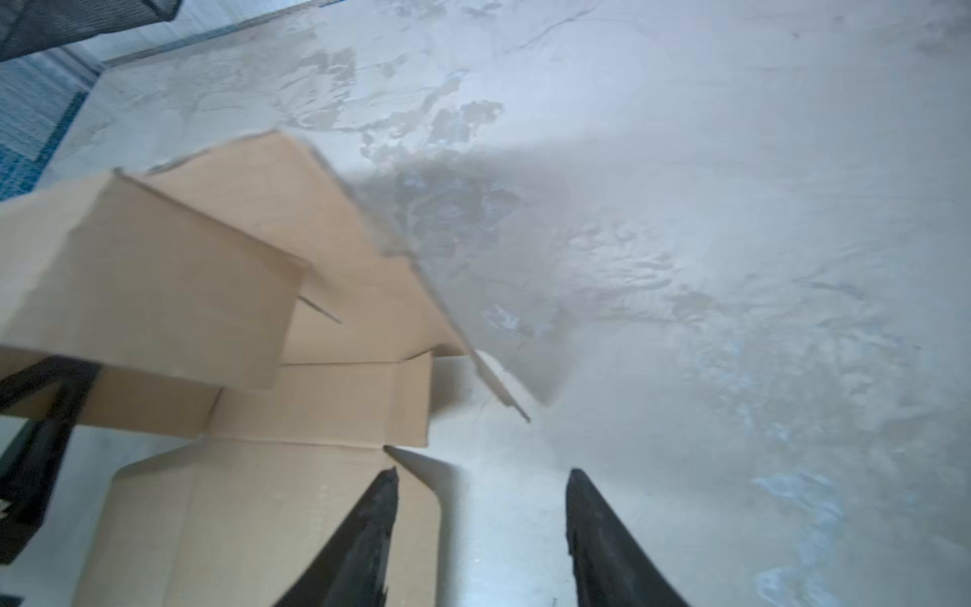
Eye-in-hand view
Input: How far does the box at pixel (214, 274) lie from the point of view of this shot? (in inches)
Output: about 4.2 inches
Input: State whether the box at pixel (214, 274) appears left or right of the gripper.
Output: left
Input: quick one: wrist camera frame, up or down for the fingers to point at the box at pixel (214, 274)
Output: up
